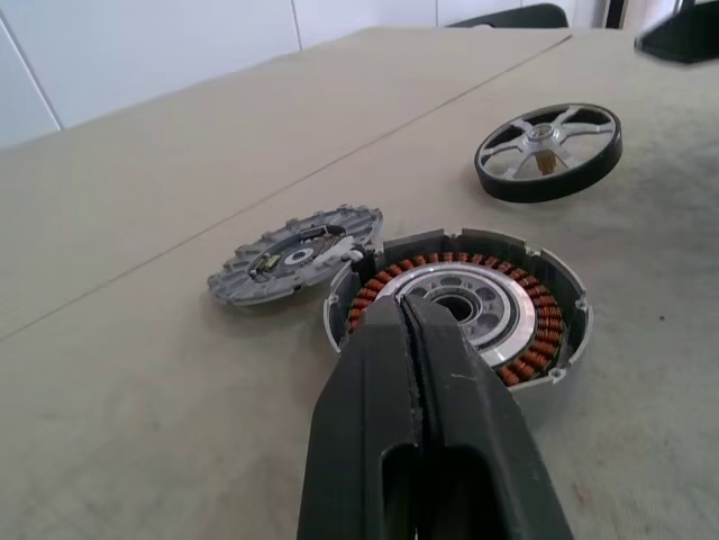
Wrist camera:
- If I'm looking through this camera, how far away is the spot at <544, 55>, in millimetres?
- ~464 mm.
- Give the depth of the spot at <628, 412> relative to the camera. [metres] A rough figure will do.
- ~0.13 m.
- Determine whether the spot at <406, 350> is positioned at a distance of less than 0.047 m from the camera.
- No.
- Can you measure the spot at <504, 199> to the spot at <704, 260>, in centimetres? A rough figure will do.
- ~9 cm.
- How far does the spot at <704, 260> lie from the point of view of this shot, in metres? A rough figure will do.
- ~0.18 m.
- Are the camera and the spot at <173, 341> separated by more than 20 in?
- No.
